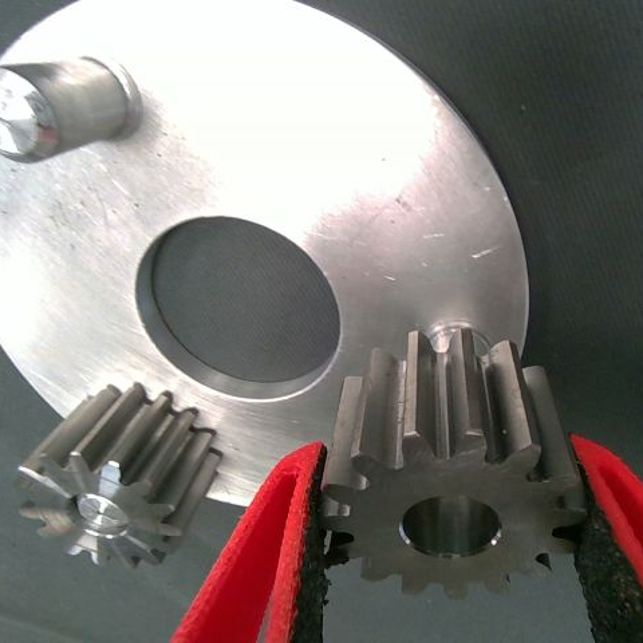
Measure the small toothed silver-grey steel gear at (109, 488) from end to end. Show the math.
Real size: about 4.5 cm
Endpoints: (67, 552), (170, 397)
Apparent size = sqrt((170 - 67)^2 + (552 - 397)^2) = 186 px
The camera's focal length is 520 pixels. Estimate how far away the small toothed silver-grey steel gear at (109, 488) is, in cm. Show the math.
Depth = focal length * real size / apparent size = 520 * 4.5 / 186 = 12.6 cm
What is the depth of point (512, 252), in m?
0.11
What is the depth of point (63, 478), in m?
0.12
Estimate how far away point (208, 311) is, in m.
0.13
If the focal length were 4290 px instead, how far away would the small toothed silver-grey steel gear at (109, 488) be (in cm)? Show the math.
Depth = focal length * real size / apparent size = 4290 * 4.5 / 186 = 103.8 cm
